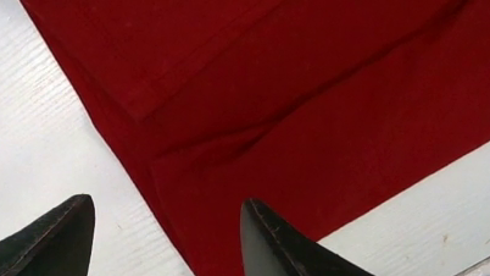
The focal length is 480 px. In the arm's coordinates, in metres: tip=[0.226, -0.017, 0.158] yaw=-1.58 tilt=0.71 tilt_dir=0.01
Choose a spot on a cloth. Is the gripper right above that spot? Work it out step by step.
Cloth: at (295, 31)
Where the gripper would land: (180, 139)
Offset right in the picture ≈ 0.066 m
Offset up in the picture ≈ 0.064 m
Picture right, in the arm's axes = (cos(yaw), sin(yaw)) = (cos(-1.58), sin(-1.58)) = (-0.009, -1.000)
Picture up, in the arm's axes = (-sin(yaw), cos(yaw)) = (1.000, -0.009)
Move = offset right · picture right + offset up · picture up = 0.066 · (-0.009, -1.000) + 0.064 · (1.000, -0.009) = (0.063, -0.067) m
New position = tip + move = (0.226, -0.017) + (0.063, -0.067) = (0.289, -0.084) m
Length of the move = √(0.063² + (-0.067)²) = 0.092 m
Lined up (within 0.02 m)? 0.092 ≥ 0.02, so no
